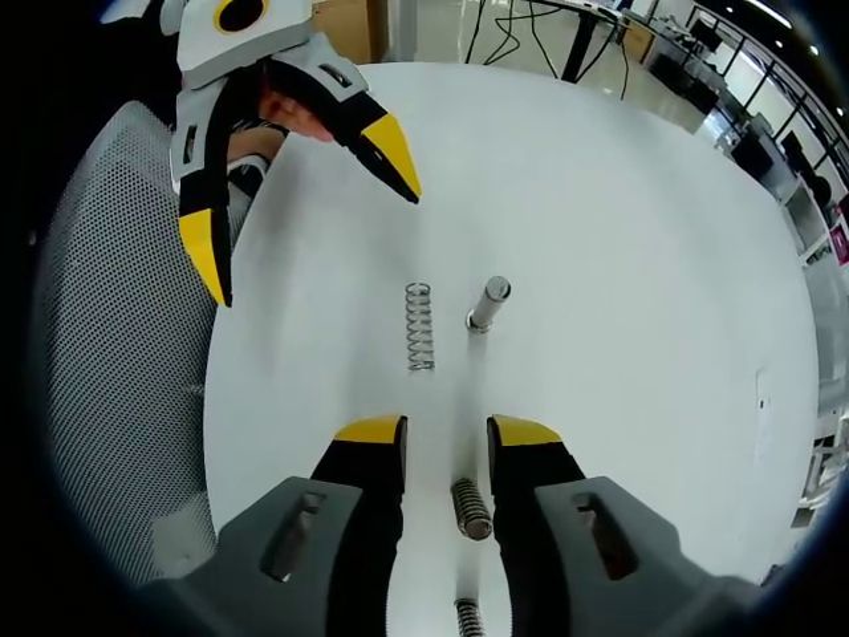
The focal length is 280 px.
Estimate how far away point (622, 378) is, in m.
0.174
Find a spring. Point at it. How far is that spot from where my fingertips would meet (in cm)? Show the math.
Where the fingertips would meet: at (443, 435), depth ≈ 12.5 cm
Spring: at (419, 324), depth ≈ 18.3 cm
Forward = object depth − fingertip depth = 18.3 − 12.5 = 5.8 cm
Right of the fingertips ≈ -1.4 cm
Down from the fingertips ≈ -5.1 cm
Total distance = √(forward² + right² + down²) = √(5.8² + (-1.4)² + (-5.1)²) = 7.8 cm
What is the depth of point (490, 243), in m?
0.208
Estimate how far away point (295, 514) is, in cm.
5.0
